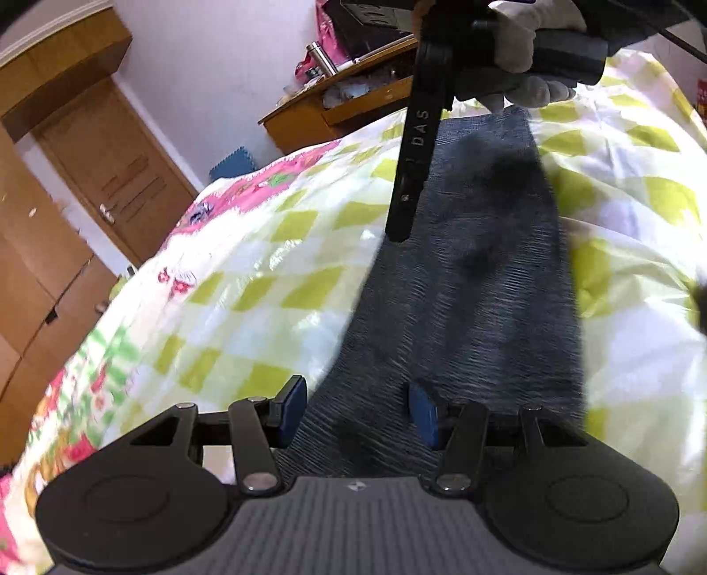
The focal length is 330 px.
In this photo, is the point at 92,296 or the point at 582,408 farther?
the point at 92,296

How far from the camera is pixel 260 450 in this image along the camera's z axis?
0.245ft

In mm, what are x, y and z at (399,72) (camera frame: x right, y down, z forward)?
(172, -917, 1043)

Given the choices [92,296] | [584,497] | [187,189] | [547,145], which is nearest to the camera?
[584,497]

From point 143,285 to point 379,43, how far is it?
1470mm

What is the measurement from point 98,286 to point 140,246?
782 mm

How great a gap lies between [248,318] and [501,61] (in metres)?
0.329

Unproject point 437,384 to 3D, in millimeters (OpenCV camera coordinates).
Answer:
(48, 45, 185)

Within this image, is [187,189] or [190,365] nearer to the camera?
[190,365]

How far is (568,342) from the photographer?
0.491 feet

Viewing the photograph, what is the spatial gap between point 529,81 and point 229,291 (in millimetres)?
404

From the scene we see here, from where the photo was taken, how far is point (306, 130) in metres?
1.358

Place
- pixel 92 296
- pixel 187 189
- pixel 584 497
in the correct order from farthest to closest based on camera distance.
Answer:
pixel 187 189
pixel 92 296
pixel 584 497

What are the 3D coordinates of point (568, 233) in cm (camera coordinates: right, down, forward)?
(14.5, -5.0, 18.6)

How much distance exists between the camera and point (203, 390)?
29.9cm

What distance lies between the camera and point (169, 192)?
2.482 metres

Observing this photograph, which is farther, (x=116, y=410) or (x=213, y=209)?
(x=213, y=209)

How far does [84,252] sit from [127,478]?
2292 mm

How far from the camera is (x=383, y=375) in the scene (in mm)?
212

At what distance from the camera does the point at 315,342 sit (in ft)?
0.871

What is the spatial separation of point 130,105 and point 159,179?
858mm

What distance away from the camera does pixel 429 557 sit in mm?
39

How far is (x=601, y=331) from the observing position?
14.1 cm
